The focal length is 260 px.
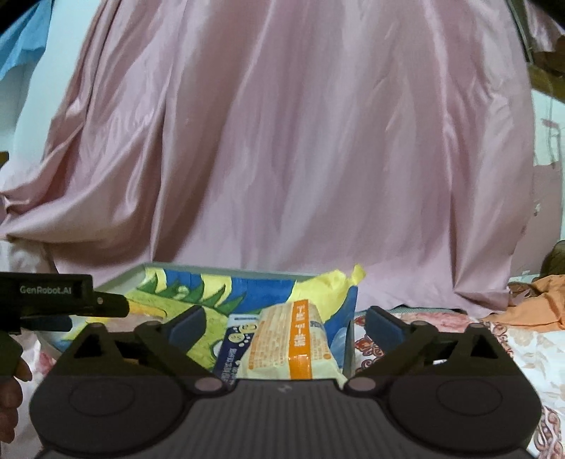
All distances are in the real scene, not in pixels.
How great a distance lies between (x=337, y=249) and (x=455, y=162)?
315 millimetres

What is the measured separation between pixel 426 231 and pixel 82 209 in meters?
0.62

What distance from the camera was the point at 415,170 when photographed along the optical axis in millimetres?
426

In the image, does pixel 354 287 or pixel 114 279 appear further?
pixel 114 279

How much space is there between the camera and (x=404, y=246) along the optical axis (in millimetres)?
477

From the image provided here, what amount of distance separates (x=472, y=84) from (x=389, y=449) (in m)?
0.60

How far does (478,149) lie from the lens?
14.82 inches

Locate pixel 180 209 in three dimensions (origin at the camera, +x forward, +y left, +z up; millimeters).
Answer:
(476, 203, 70)

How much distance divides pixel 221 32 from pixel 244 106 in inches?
6.62

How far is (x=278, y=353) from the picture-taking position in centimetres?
15.7

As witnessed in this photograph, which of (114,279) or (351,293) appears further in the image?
(114,279)

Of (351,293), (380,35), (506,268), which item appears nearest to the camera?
(351,293)

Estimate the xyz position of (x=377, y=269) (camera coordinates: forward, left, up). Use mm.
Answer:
(491, -181, -47)

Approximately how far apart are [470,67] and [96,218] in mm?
755

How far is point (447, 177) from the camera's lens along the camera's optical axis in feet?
1.50

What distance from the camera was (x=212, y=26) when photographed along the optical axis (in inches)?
13.39

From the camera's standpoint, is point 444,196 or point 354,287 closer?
point 354,287

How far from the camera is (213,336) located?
0.887ft

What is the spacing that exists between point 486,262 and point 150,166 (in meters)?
0.67

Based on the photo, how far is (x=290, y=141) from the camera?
1.417 feet

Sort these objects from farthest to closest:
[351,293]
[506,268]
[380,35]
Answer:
[506,268] > [380,35] > [351,293]

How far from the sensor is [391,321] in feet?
0.34

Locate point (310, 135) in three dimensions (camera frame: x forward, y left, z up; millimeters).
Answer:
(410, -42, 183)
